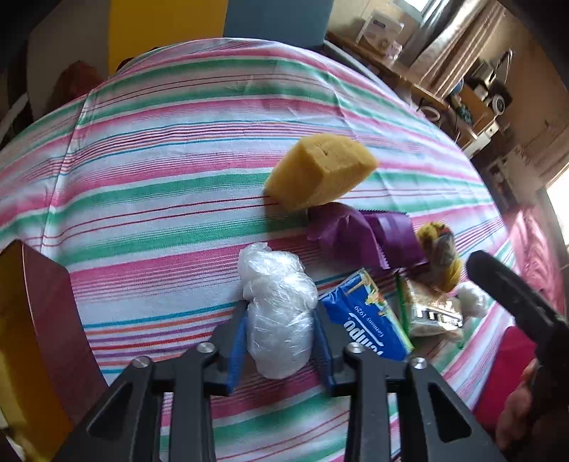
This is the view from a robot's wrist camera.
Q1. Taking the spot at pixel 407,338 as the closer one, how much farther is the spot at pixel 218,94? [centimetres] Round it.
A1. About 7 centimeters.

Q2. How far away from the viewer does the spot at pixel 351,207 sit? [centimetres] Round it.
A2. About 16 centimeters.

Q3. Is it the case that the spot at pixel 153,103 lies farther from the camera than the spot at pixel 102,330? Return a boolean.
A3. True

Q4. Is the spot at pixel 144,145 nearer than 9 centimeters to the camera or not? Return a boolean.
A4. False

